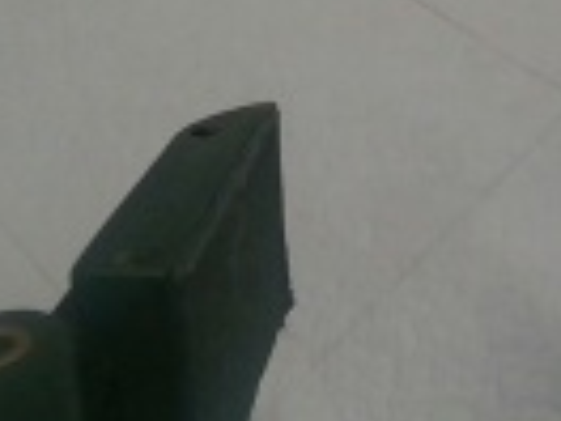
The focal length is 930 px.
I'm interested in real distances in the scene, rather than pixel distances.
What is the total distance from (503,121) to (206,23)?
0.242ft

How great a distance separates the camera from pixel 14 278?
18.7 cm

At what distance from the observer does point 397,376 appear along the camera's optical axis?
154 millimetres

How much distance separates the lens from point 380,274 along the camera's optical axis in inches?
6.48

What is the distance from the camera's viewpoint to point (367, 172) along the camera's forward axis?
17.7 cm

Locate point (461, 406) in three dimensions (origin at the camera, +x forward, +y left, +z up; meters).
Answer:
(0.148, -0.029, -0.031)

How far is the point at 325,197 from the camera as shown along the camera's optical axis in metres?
0.18

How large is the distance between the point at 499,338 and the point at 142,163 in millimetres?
81

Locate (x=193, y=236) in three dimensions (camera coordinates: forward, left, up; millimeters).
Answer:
(76, 6, -2)

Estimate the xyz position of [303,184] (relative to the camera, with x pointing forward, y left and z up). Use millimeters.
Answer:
(179, -5, 5)

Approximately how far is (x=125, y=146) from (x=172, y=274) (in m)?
0.13

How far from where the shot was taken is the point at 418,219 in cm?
16.8

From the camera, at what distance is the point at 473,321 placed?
15.5 cm

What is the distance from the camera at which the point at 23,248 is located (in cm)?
19.1

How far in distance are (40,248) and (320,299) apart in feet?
0.19

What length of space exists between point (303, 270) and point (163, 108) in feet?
0.17

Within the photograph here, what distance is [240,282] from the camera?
85 mm
